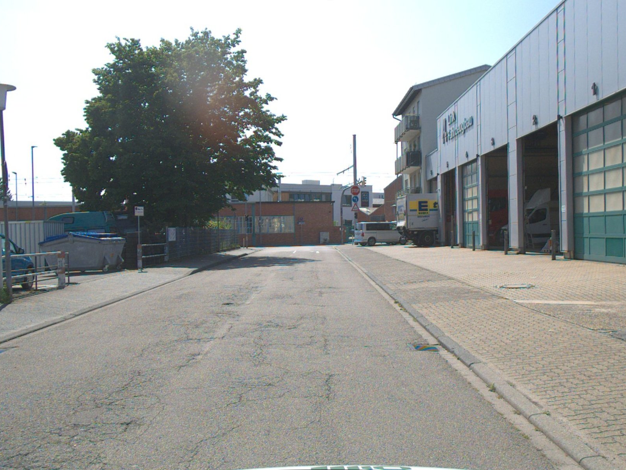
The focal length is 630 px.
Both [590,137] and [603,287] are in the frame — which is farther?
[590,137]

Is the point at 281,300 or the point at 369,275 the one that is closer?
the point at 281,300

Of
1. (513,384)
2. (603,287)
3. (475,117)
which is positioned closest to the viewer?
(513,384)

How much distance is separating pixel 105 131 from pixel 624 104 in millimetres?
25988

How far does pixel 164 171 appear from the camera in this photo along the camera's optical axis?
33.8 m

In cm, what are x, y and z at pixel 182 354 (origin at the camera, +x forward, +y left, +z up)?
(818, 169, -147)

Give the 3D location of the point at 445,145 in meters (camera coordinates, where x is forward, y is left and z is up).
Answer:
(42.04, -8.82, 5.71)

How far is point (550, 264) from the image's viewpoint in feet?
65.2

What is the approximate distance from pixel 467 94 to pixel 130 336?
29833 mm

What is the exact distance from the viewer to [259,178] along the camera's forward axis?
38.1 meters

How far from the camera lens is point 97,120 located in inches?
1363

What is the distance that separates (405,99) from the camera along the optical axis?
5307 cm

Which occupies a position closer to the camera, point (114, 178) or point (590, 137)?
point (590, 137)

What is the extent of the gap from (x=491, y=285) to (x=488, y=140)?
17875 millimetres

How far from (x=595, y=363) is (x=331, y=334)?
4.05 meters

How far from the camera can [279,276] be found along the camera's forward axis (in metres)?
21.0

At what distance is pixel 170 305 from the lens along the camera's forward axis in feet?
44.7

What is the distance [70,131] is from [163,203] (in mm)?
8078

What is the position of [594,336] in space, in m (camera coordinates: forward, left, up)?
(8.03, -3.61, -1.24)

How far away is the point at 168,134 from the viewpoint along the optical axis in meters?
33.1

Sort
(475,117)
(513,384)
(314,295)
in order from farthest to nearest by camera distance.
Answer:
(475,117) > (314,295) > (513,384)

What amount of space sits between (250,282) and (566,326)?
1152cm

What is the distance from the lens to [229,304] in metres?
13.8
